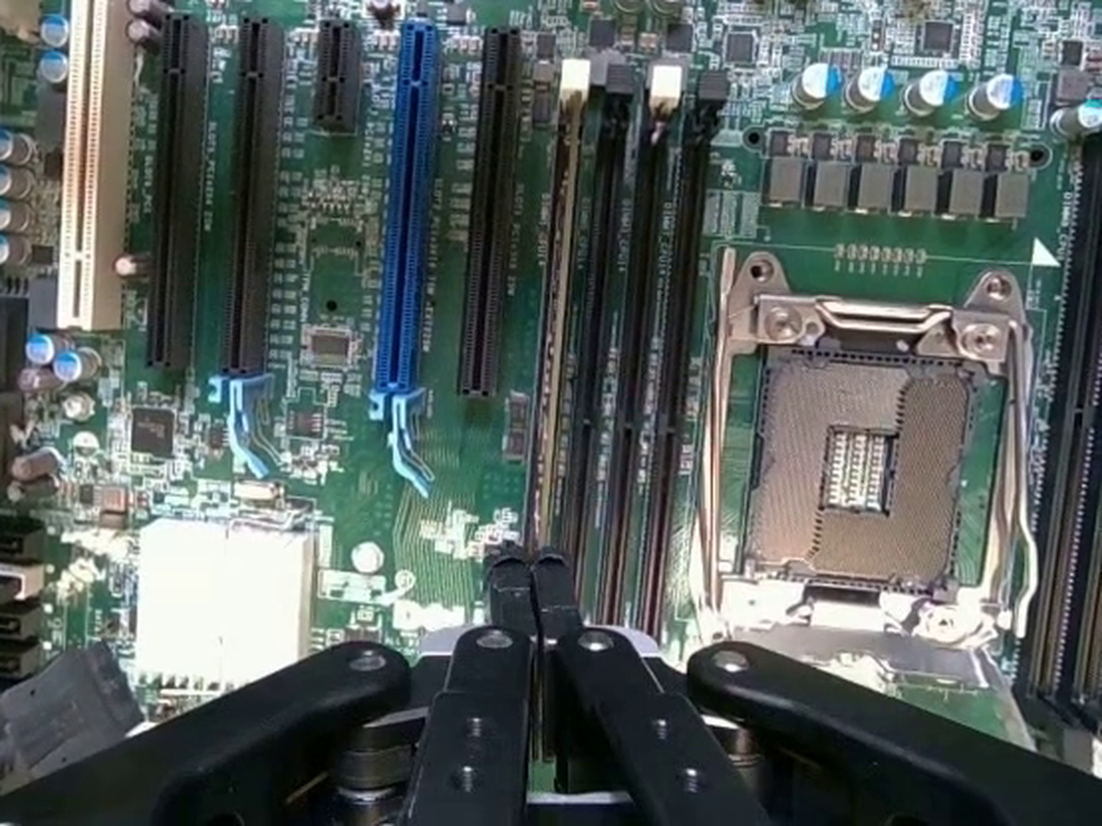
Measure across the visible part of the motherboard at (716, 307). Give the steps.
Physical span ≈ 26.3 cm
Edge pixels: (30, 307), (1089, 307)
Span in pixels = 1089 − 30 = 1059 px
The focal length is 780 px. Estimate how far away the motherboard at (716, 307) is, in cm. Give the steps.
Distance from the camera = focal length × physical span / span in pixels = 780 × 26.3 / 1059 = 19.4 cm
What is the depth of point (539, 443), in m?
0.198
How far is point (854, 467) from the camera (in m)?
0.191
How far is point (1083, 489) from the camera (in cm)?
18.8
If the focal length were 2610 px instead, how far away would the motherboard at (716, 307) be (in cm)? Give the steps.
Distance from the camera = focal length × physical span / span in pixels = 2610 × 26.3 / 1059 = 64.8 cm
